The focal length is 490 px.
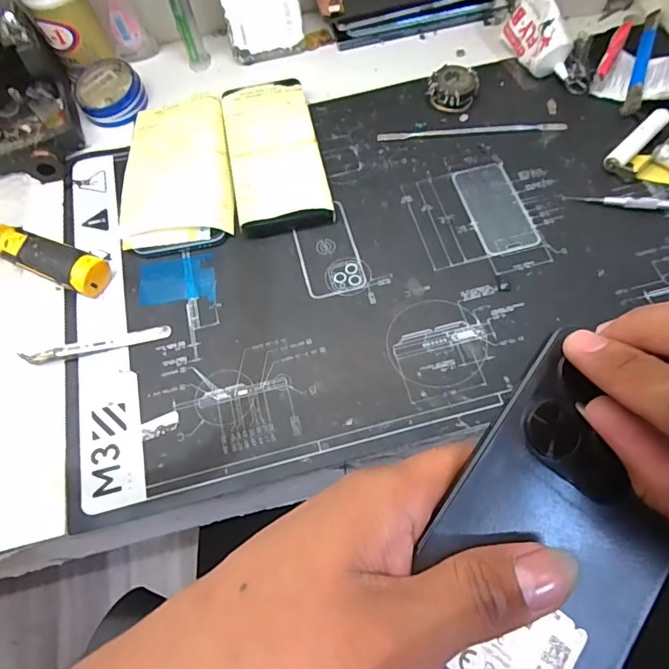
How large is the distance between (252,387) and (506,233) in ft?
0.774

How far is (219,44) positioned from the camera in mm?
515

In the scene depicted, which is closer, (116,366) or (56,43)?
(116,366)

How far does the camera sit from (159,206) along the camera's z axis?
40.6 cm

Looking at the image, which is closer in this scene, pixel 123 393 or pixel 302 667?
pixel 302 667

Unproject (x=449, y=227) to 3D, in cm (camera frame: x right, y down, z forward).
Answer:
(9.5, -8.8, 39.9)

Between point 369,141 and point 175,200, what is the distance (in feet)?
0.594

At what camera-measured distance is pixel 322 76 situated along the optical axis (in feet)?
1.579

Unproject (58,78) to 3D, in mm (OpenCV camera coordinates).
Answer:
(-264, -245, 463)

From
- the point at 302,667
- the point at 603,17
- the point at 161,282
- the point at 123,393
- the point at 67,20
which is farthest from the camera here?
the point at 603,17

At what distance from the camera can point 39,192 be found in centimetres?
44.4

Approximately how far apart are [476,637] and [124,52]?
58.6cm

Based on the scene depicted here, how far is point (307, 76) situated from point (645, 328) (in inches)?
16.96

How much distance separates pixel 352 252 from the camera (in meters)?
0.395

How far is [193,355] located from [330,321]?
0.350ft

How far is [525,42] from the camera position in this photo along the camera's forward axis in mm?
459

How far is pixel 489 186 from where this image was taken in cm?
41.3

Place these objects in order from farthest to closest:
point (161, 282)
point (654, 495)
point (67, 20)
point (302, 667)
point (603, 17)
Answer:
point (603, 17) > point (67, 20) > point (161, 282) > point (654, 495) > point (302, 667)

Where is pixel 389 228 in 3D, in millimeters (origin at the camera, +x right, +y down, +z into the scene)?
(45, -88, 404)

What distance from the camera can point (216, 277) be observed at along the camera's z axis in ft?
1.297

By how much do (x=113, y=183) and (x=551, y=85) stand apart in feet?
1.355

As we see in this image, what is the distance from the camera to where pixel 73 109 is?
1.538 feet
